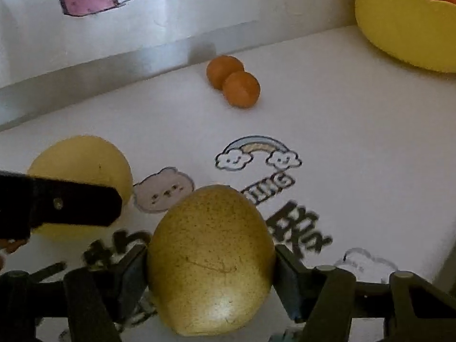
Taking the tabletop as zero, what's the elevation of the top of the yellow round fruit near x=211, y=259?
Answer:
6.7 cm
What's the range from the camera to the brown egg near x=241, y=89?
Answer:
27.8 cm
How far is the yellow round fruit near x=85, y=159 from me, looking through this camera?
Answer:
16.7 cm
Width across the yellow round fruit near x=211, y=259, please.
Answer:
4.6 cm
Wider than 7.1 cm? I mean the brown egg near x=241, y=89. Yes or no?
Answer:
no
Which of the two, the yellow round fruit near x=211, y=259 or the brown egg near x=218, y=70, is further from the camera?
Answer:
the brown egg
